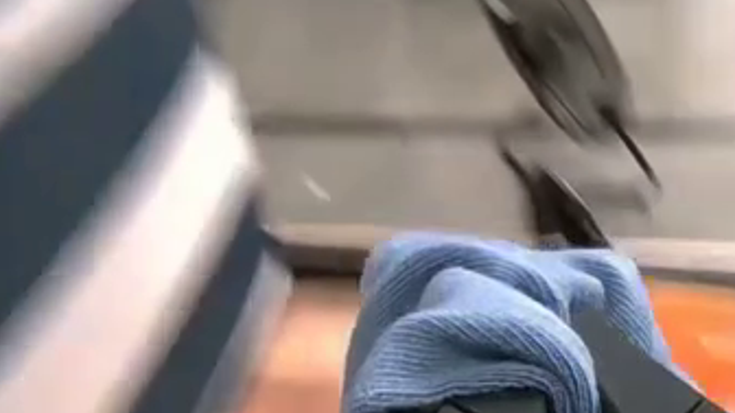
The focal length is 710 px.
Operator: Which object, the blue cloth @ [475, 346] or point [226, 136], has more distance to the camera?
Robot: Point [226, 136]
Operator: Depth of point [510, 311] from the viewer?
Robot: 3 inches
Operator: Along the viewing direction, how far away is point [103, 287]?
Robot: 10 inches
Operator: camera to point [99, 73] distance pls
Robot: 10 inches
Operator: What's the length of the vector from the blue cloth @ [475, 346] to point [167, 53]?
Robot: 9 inches
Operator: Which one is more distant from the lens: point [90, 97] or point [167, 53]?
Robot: Point [167, 53]
